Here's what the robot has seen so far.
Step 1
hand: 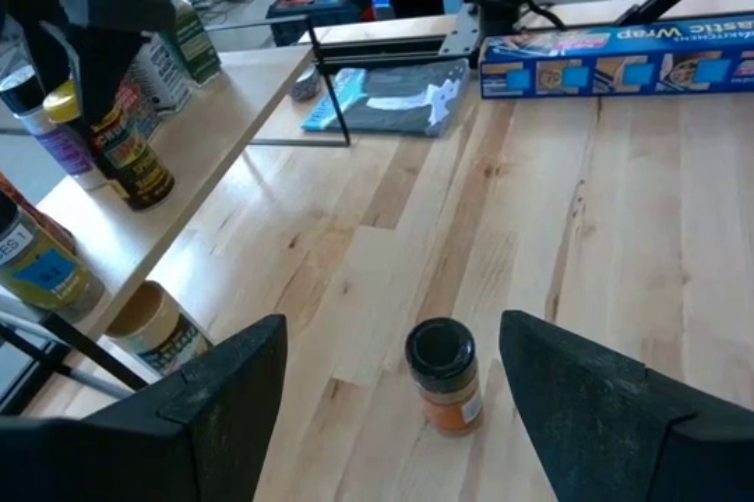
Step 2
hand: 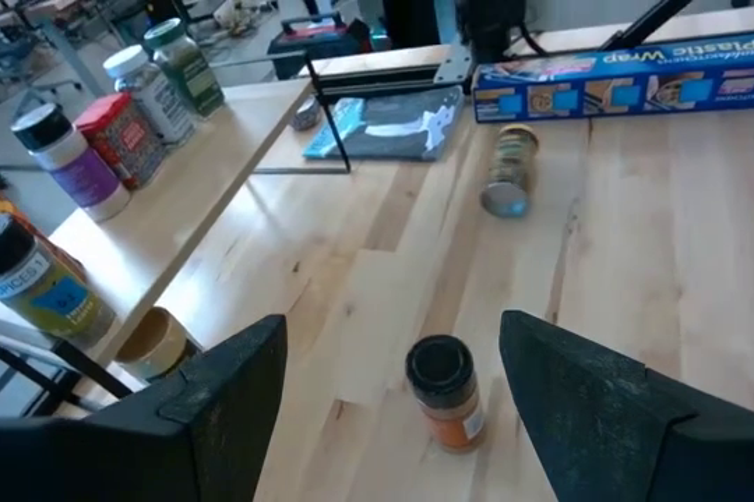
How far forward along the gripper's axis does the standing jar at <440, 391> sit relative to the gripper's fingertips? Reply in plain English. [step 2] Roughly 0.142 m.
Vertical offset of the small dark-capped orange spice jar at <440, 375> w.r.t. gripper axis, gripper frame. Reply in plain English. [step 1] 0.110 m down in the tool frame.
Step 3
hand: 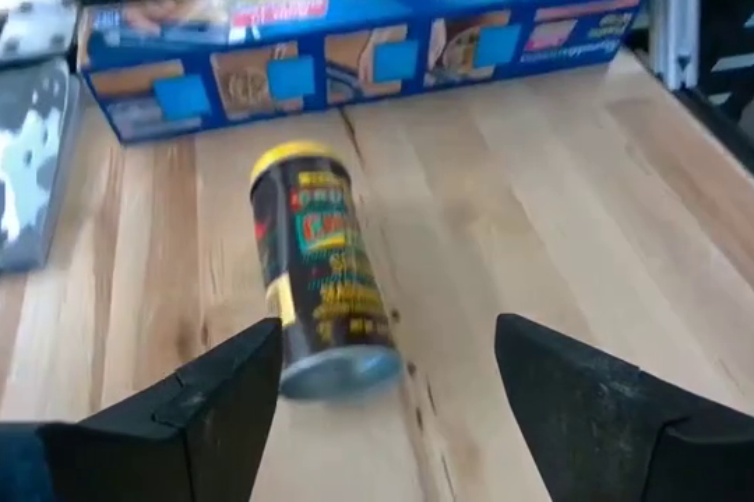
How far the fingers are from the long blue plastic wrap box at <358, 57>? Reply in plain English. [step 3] About 0.217 m straight-line.
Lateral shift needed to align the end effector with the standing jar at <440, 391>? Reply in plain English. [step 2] Roughly 0.048 m to the right for the standing jar at <440, 391>.
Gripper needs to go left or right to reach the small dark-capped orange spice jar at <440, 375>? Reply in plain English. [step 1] Pretty sure it's right.
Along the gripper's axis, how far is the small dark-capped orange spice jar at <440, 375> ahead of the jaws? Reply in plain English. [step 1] About 0.140 m.
